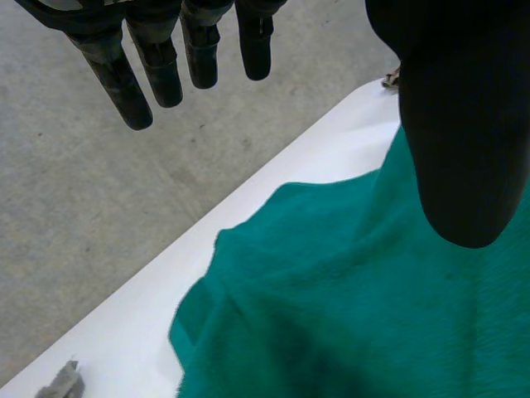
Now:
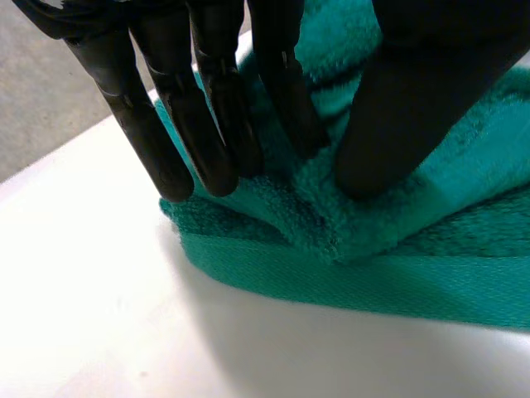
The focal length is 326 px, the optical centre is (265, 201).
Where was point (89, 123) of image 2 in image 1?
[160, 249]
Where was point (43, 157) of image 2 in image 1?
[124, 284]
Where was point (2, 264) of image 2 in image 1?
[150, 385]
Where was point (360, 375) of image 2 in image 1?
out of view
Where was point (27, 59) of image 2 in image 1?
[116, 208]
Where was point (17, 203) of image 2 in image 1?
[133, 330]
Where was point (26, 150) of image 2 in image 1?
[112, 279]
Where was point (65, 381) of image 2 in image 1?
out of view
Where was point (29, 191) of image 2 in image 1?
[138, 318]
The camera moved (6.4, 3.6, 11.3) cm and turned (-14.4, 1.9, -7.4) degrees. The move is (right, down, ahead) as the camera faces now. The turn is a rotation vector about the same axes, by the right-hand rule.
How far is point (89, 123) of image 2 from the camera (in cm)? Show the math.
Same point in image 1: (160, 249)
Lens distortion: small
Corrected for the turn = (160, 249) rotated by (14.4, -1.9, 7.4) degrees = (148, 152)
Disparity in x = 148 - 89 = 59 px
Pixels from centre = 148 - 265 = -117 px
Depth = (focal length * move right - pixels from centre * move ahead) / disparity = (326 * 6.4 - (-117) * 11.3) / 59 = (2086.4 - (-1322.1)) / 59 = 3408.5 / 59 = 57.8 cm
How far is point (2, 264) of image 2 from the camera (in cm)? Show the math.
Same point in image 1: (150, 385)
Lens distortion: small
Corrected for the turn = (150, 385) rotated by (14.4, -1.9, 7.4) degrees = (133, 275)
Disparity in x = 133 - 2 = 131 px
Pixels from centre = 133 - 265 = -132 px
Depth = (focal length * move right - pixels from centre * move ahead) / disparity = (326 * 6.4 - (-132) * 11.3) / 131 = (2086.4 - (-1491.6)) / 131 = 3578 / 131 = 27.3 cm
